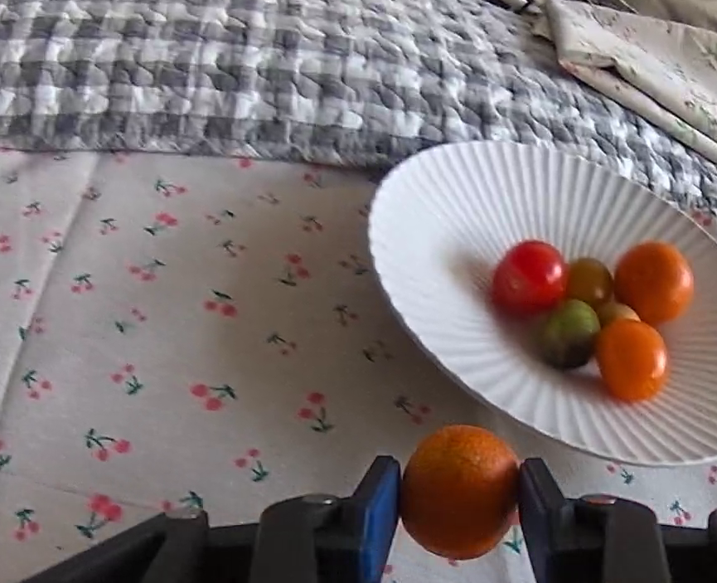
> What distance separates the white ribbed plate @ <434, 216> from the spot at pixel <388, 122>?
8.7 centimeters
> Any idea how far the spot at pixel <599, 420> is from the spot at pixel <30, 556>?
22.2 centimeters
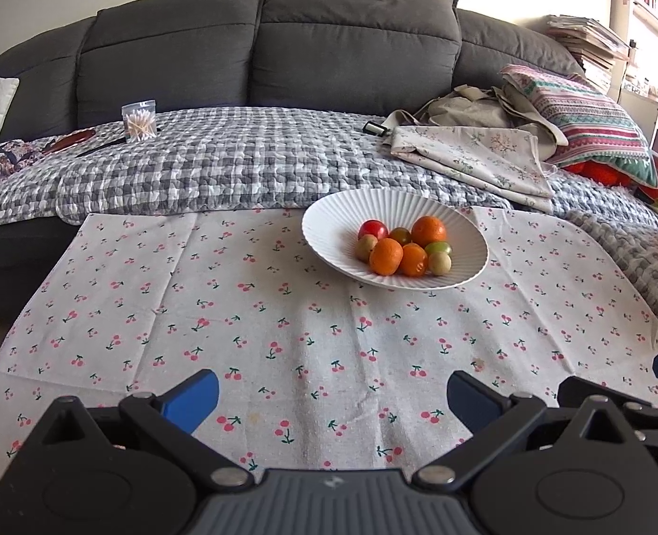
> What distance separates the checked blanket @ <243, 162> from the white ribbed plate @ <337, 219>?
18.3 centimeters
> Any idea how far the cotton-swab bag @ <139, 122> is from the striped pillow @ <583, 110>?
96.9 centimeters
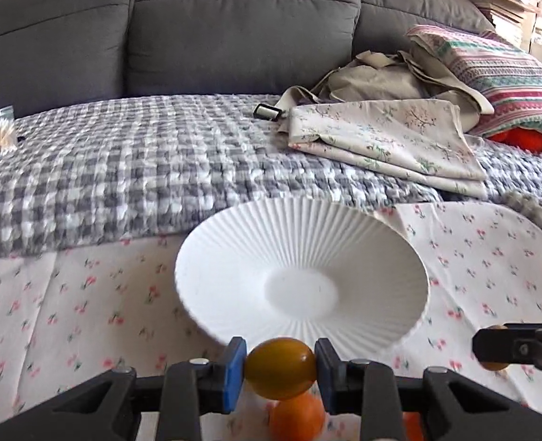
> What distance separates the yellow-green fruit @ <281, 369> from the spot at pixel <509, 132>?
77.5 centimeters
> Any idea how far the spot at pixel <455, 87> is from the spot at pixel <45, 409>?
72.4 centimeters
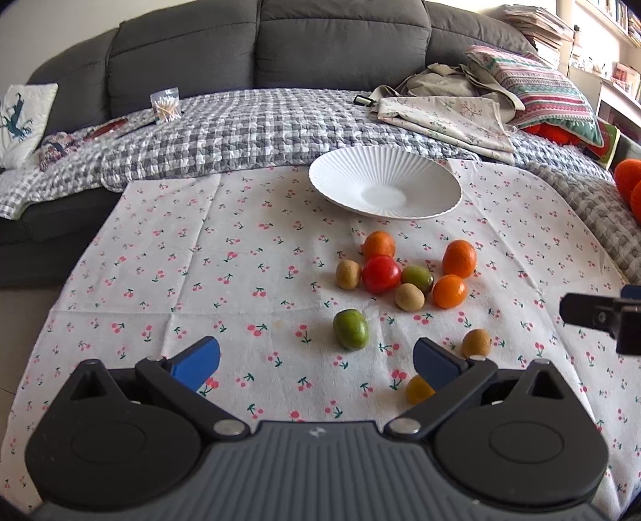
> What distance separates the cherry-print cloth @ <240, 281> from the empty white ribbed plate @ <385, 187>?
26.6 centimeters
> Any idea how far the cotton-swab box @ <166, 106> is from the green fruit @ <351, 329>?
66.5 centimeters
